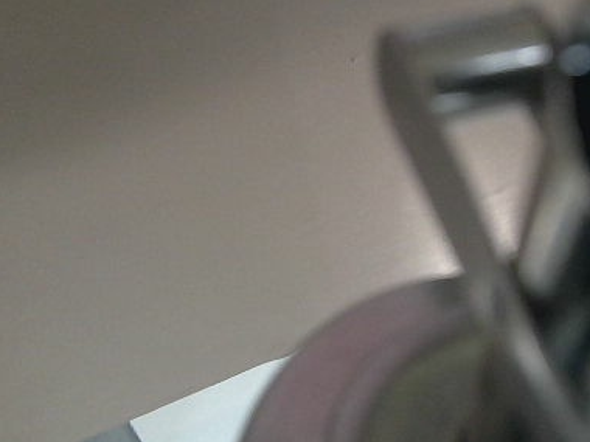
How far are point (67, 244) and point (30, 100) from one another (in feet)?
0.565

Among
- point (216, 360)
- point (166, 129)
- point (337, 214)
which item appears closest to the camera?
point (166, 129)

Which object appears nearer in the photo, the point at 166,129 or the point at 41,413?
the point at 166,129

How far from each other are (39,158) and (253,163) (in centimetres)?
14.7

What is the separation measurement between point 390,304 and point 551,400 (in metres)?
0.091

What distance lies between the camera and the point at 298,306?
35.90 inches

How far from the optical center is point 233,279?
0.723 metres

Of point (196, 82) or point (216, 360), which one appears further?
point (216, 360)

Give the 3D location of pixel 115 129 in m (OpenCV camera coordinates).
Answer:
(-0.098, -0.050, 0.409)

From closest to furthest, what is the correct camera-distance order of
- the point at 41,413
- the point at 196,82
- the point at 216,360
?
the point at 196,82
the point at 41,413
the point at 216,360

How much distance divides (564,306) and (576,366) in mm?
15

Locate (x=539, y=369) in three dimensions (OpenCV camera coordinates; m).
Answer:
(0.049, 0.030, 0.141)

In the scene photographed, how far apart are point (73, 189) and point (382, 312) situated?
28.0cm

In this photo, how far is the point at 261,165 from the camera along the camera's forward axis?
0.514 m

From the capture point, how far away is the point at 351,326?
0.229 metres

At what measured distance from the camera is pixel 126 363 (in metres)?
0.849

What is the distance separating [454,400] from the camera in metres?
0.198

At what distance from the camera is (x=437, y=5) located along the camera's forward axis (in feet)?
1.350

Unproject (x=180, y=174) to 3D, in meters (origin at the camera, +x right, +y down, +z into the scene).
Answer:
(-0.074, -0.030, 0.483)

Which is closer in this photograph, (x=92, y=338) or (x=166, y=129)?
(x=166, y=129)

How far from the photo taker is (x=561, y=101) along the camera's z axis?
12.3cm

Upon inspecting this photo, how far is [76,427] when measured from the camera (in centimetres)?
104.4

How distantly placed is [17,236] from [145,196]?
8.2 centimetres
